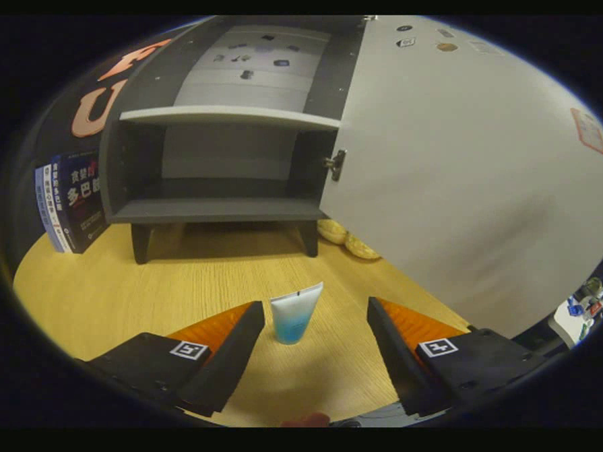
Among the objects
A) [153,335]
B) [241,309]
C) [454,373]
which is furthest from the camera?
[241,309]

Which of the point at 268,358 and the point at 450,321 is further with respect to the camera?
the point at 450,321

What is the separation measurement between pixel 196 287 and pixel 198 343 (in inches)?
10.28

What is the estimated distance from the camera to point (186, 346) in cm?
6.9

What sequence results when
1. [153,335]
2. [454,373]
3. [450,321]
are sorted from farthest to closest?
[450,321], [153,335], [454,373]

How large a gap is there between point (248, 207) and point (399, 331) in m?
0.34

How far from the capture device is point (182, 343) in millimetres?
71

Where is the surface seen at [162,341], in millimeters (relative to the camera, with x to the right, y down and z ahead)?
(-62, 56, 69)

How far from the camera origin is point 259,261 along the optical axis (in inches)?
15.89

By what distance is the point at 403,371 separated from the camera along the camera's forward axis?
0.06 meters

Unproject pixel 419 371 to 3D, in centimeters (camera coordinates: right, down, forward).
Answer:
(4.2, 6.2, 5.5)

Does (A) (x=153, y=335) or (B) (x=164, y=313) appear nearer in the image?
(A) (x=153, y=335)

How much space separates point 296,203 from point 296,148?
0.25 meters

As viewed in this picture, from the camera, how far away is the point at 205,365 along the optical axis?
2.48 inches

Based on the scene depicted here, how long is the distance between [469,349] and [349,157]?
342 mm

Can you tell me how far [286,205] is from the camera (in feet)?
1.37

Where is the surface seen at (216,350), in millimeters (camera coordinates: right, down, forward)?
(-39, 63, 78)

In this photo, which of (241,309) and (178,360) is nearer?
(178,360)

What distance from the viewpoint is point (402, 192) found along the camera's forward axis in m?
0.24

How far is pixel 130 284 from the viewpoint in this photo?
27.1 centimetres

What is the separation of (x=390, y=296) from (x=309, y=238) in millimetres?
205

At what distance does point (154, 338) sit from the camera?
0.07 metres
